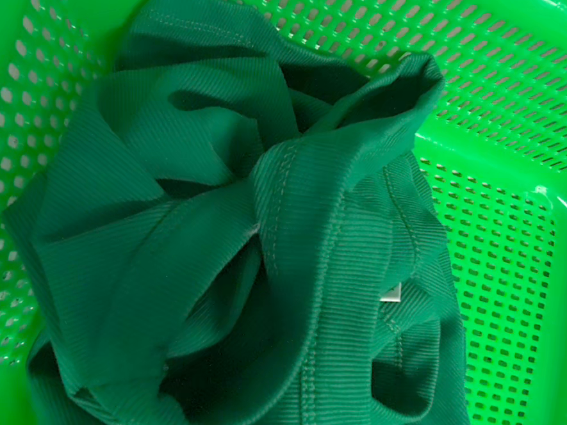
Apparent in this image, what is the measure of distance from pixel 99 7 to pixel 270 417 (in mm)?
150

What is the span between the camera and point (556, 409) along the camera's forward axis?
0.282 meters

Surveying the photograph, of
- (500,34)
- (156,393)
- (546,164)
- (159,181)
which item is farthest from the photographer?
(546,164)

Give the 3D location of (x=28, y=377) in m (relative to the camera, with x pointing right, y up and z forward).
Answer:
(-0.098, -0.059, 0.159)

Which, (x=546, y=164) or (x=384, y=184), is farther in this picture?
(x=546, y=164)

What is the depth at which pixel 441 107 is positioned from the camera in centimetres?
24.0

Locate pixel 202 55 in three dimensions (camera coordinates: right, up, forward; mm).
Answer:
(-37, 66, 192)

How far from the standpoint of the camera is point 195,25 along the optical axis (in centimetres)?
18.7

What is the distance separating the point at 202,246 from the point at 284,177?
0.112 feet

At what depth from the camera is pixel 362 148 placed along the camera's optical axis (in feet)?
0.486

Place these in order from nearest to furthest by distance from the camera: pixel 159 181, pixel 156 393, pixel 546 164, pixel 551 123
pixel 156 393 < pixel 159 181 < pixel 551 123 < pixel 546 164

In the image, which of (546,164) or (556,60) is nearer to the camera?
(556,60)

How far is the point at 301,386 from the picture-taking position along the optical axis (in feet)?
0.449

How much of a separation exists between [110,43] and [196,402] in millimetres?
138

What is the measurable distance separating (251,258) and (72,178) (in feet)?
0.206

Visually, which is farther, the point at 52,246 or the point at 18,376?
the point at 18,376

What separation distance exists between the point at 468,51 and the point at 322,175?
0.355 feet

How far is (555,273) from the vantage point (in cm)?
29.3

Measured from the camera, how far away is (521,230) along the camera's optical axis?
0.936ft

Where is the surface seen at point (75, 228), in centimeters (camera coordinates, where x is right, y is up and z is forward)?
(-6.7, -0.5, 13.4)

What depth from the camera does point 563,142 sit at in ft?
0.829

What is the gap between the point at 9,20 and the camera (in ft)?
0.383

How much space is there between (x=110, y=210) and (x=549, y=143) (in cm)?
24.3
